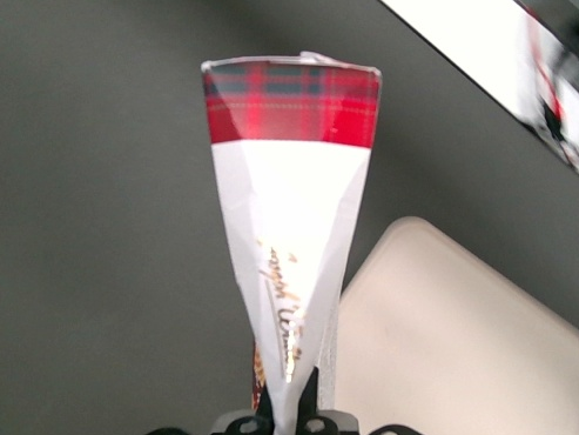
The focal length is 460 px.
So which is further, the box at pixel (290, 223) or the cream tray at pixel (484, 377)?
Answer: the cream tray
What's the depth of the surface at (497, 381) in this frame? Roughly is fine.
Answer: approximately 0.51 meters
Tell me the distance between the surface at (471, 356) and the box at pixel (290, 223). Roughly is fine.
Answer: approximately 0.48 meters
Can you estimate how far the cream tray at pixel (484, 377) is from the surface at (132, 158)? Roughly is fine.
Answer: approximately 0.48 meters
